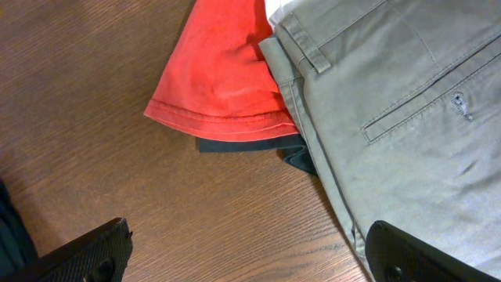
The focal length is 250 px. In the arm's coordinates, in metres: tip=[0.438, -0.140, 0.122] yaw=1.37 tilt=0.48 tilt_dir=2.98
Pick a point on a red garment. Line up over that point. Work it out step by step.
Red garment: pixel (216, 101)
Where the gripper would land: (251, 186)
Error right in the image ~ -0.030 m
Error up in the image ~ 0.073 m
Image right, in the arm's axes = (cos(yaw), sin(yaw)) = (cos(1.37), sin(1.37)) = (0.199, 0.980)
Image up, in the arm's axes = (-sin(yaw), cos(yaw)) = (-0.980, 0.199)
Move = error right * image right + error up * image up = -0.030 * (0.199, 0.980) + 0.073 * (-0.980, 0.199) = (-0.078, -0.015) m
New position = tip + move = (0.438, -0.140) + (-0.078, -0.015) = (0.360, -0.155) m
Distance to move = sqrt((-0.078)**2 + (-0.015)**2) = 0.079 m
Already lined up (within 0.02 m)? 0.079 >= 0.02, so no
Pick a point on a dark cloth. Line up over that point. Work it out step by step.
Dark cloth: pixel (290, 144)
Where the gripper would land: (251, 186)
Error right in the image ~ 0.032 m
Error up in the image ~ 0.037 m
Image right, in the arm's axes = (cos(yaw), sin(yaw)) = (cos(1.37), sin(1.37)) = (0.199, 0.980)
Image up, in the arm's axes = (-sin(yaw), cos(yaw)) = (-0.980, 0.199)
Move = error right * image right + error up * image up = 0.032 * (0.199, 0.980) + 0.037 * (-0.980, 0.199) = (-0.030, 0.039) m
New position = tip + move = (0.438, -0.140) + (-0.030, 0.039) = (0.408, -0.101) m
Distance to move = sqrt((-0.030)**2 + 0.039**2) = 0.049 m
Already lined up (within 0.02 m)? 0.049 >= 0.02, so no
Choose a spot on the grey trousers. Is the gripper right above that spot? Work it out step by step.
Grey trousers: pixel (385, 66)
Where the gripper would land: (251, 186)
Error right in the image ~ 0.098 m
Error up in the image ~ 0.094 m
Image right, in the arm's axes = (cos(yaw), sin(yaw)) = (cos(1.37), sin(1.37)) = (0.199, 0.980)
Image up, in the arm's axes = (-sin(yaw), cos(yaw)) = (-0.980, 0.199)
Move = error right * image right + error up * image up = 0.098 * (0.199, 0.980) + 0.094 * (-0.980, 0.199) = (-0.073, 0.115) m
New position = tip + move = (0.438, -0.140) + (-0.073, 0.115) = (0.365, -0.025) m
Distance to move = sqrt((-0.073)**2 + 0.115**2) = 0.136 m
Lined up (within 0.02 m)? 0.136 >= 0.02, so no
